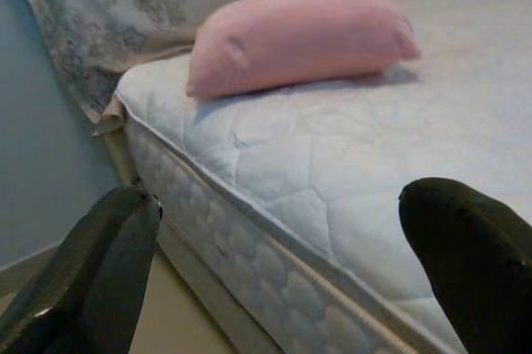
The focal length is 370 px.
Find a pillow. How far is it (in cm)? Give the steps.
Pixel: (296, 36)
Edges: (193, 52), (406, 20)
Span in pixels = √((406 − 193)² + (52 − 20)²) = 215 px
Actual span ≈ 35.3 cm
Depth = focal length × actual span / span in pixels = 370 × 35.3 / 215 = 60.7 cm
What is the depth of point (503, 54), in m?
0.662
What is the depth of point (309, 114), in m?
0.569
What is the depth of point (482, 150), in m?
0.419
